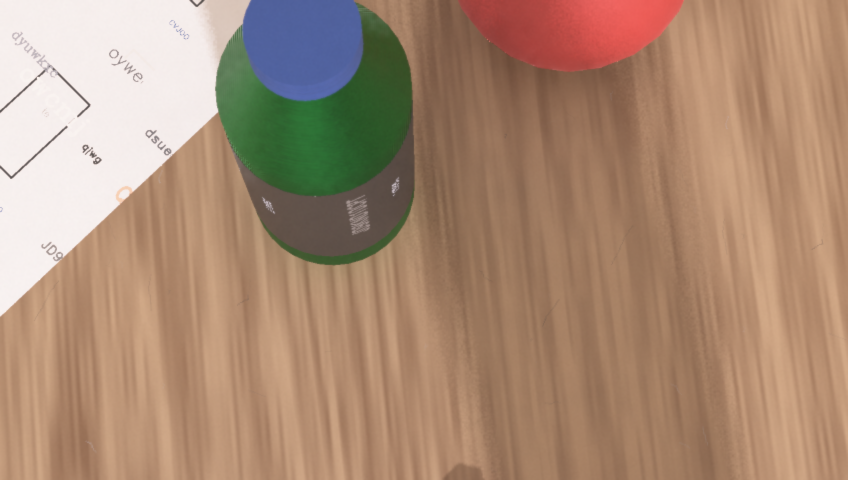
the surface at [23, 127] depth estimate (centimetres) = 63.3
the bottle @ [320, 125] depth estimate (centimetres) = 49.3
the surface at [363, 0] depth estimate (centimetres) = 64.3
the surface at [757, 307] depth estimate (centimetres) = 62.0
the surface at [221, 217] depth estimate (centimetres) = 62.6
